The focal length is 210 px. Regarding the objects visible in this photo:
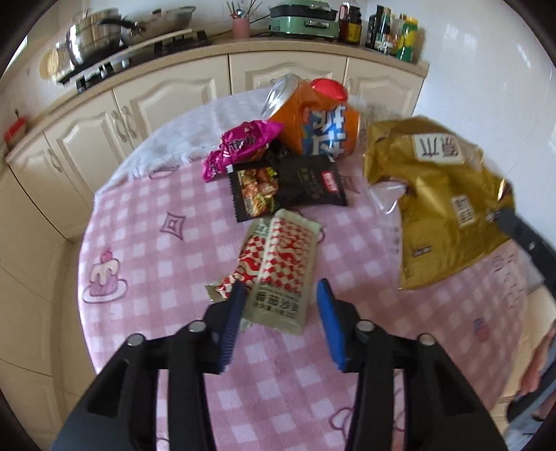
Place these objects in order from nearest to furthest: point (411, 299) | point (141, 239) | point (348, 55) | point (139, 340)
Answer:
point (139, 340), point (411, 299), point (141, 239), point (348, 55)

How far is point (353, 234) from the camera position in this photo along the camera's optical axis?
15.8 centimetres

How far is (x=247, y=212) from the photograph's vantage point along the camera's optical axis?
0.520 ft

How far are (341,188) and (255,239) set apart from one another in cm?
8.7

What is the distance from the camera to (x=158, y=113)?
1.817ft

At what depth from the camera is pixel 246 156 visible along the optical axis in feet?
0.551

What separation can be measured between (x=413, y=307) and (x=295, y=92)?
0.642 feet

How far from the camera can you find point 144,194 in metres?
0.178

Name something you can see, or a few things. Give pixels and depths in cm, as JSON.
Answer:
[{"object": "red-checked wrapper", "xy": [278, 267], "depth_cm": 12.7}, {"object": "black packet", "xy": [288, 187], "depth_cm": 16.7}]

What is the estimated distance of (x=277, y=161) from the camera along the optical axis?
177mm

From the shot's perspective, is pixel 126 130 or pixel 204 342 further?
pixel 126 130

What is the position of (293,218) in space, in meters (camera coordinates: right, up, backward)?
(0.009, 0.010, -0.152)

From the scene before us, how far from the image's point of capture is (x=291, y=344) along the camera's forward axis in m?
0.112

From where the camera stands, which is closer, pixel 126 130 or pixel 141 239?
pixel 141 239

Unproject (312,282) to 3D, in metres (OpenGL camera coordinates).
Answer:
(0.021, -0.033, -0.134)

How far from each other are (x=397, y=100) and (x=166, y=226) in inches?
38.21

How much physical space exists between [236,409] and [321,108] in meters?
0.257

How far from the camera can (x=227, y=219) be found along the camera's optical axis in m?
0.162
